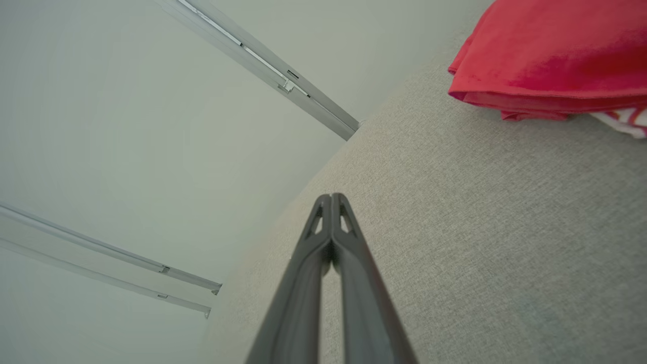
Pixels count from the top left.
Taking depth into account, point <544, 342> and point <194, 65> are 70.2 cm apart.
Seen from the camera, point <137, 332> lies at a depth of 92.6 cm.
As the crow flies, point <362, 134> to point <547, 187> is 29.2 cm.
